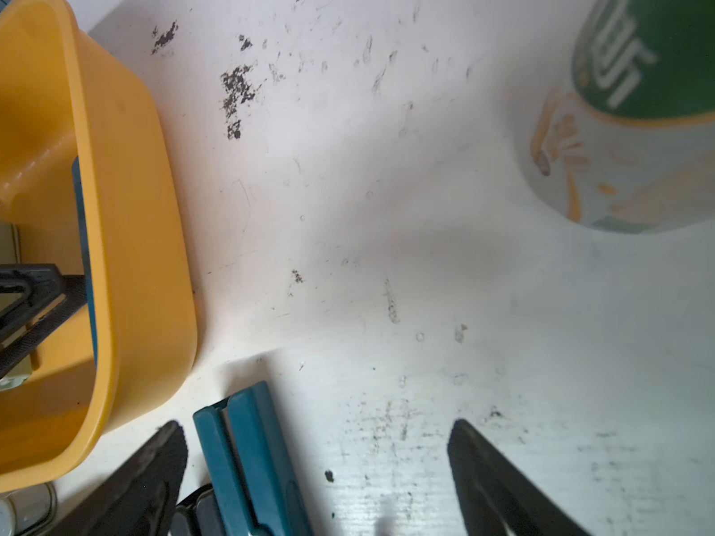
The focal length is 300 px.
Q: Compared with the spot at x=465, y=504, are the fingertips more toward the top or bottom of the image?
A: The fingertips are nearer the top of the image than the spot at x=465, y=504.
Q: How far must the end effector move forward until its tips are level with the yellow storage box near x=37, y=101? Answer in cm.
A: 18.2 cm in the pointing direction.
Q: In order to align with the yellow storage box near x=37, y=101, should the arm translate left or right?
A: Left.
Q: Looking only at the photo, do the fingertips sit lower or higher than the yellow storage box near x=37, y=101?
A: In the photo, the fingertips appear lower than the yellow storage box near x=37, y=101.
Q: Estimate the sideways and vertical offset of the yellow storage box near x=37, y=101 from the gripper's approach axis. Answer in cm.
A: Go 20.7 cm to the left and 8.9 cm up.
